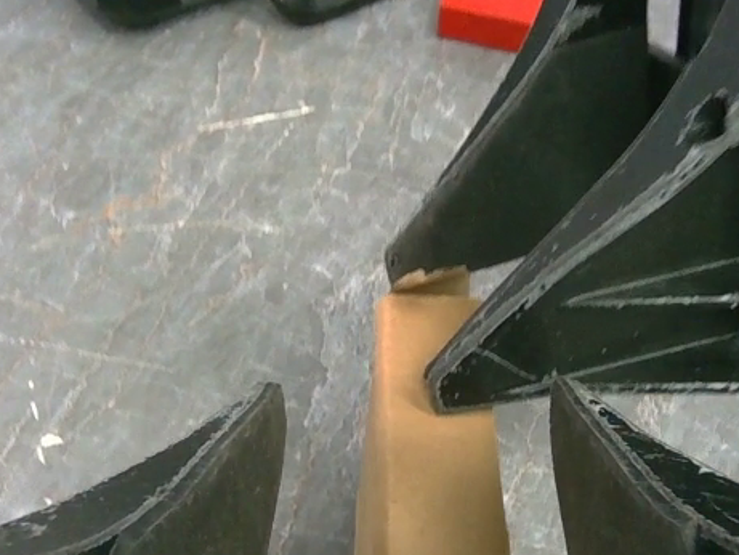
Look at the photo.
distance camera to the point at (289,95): 44.0 cm
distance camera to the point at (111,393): 30.6 cm
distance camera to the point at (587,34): 16.8 cm
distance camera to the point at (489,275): 33.5 cm
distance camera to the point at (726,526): 6.9 cm
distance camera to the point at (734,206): 13.4 cm
